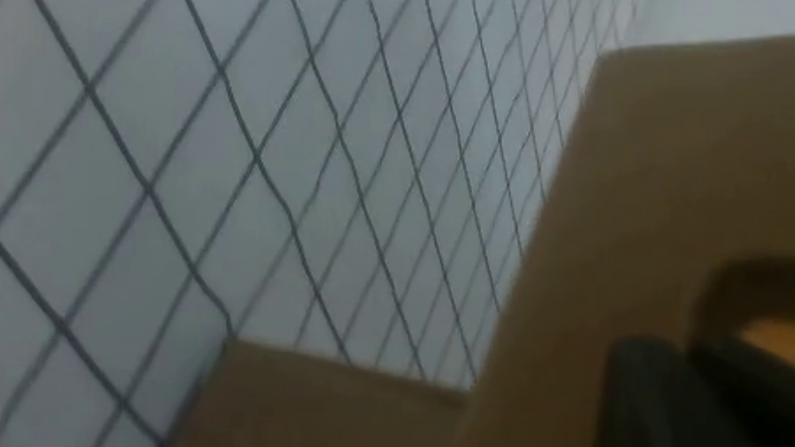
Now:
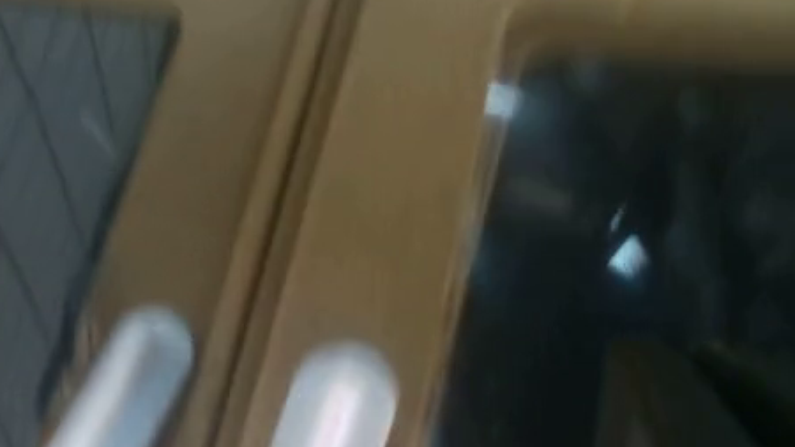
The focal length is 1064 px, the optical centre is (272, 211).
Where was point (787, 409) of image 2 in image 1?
on the gripper
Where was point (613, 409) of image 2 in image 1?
on the gripper
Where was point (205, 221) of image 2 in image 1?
out of view
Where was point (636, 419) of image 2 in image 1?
on the gripper
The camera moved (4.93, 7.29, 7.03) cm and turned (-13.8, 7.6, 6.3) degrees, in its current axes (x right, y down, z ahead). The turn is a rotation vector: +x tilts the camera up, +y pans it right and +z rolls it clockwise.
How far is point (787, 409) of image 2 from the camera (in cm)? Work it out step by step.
Match in image 1: it moves with the camera, so can't triangulate
Depth ≈ 9.1 cm
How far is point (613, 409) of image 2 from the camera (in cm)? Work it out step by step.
Match in image 1: it moves with the camera, so can't triangulate
Depth ≈ 11.2 cm
